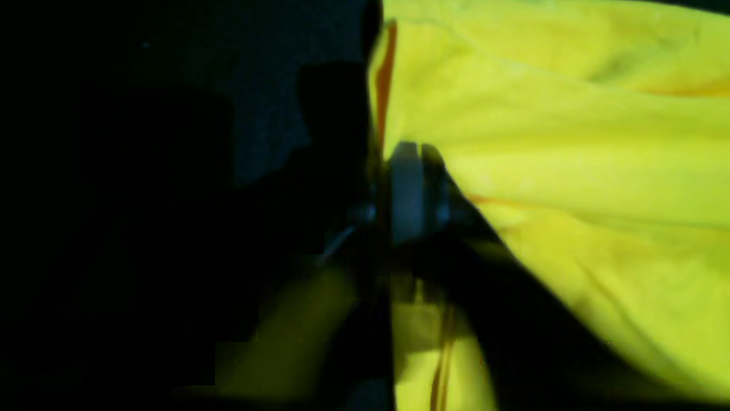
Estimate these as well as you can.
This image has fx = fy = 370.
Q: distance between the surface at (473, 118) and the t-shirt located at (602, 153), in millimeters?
around 54 mm
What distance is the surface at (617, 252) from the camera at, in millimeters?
around 142 mm
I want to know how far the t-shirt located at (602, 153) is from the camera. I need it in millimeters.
around 137 mm
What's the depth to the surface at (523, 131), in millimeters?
around 137 mm
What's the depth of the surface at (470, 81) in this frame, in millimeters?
around 135 mm
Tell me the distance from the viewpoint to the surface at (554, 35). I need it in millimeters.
around 142 mm
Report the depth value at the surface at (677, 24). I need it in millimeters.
around 143 mm
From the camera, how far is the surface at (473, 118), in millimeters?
around 136 mm
